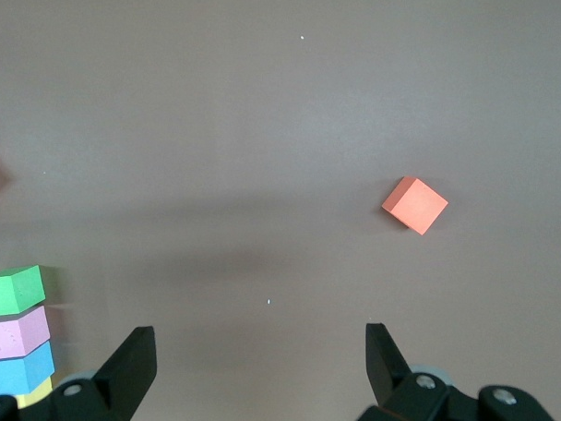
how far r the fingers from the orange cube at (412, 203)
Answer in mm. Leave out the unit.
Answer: 413
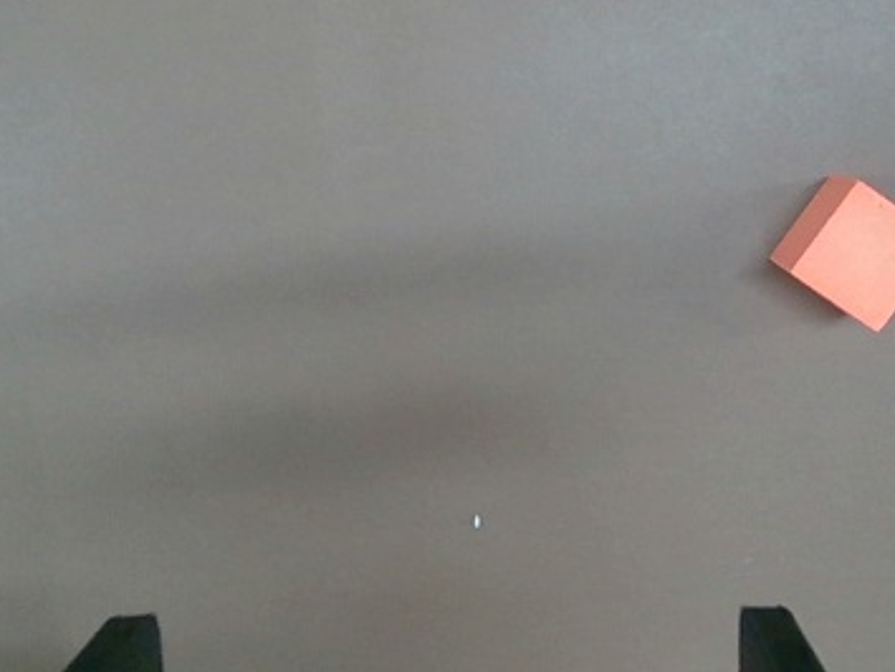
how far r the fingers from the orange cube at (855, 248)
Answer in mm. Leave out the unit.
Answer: 422
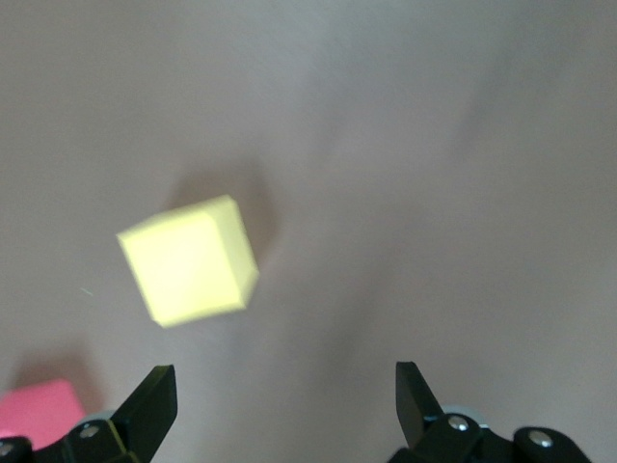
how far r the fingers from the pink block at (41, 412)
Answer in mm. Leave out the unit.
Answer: 287
